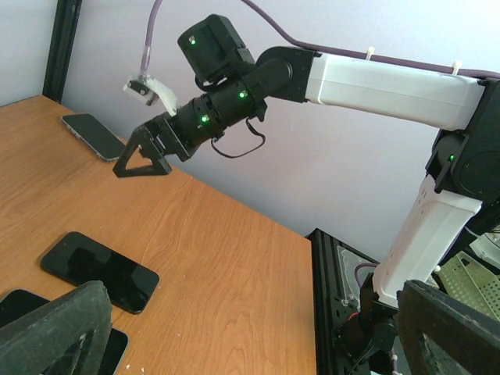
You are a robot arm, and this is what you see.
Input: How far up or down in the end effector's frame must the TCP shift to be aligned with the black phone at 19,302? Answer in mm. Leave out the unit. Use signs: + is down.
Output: 189
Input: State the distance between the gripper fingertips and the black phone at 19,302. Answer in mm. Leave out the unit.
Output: 371
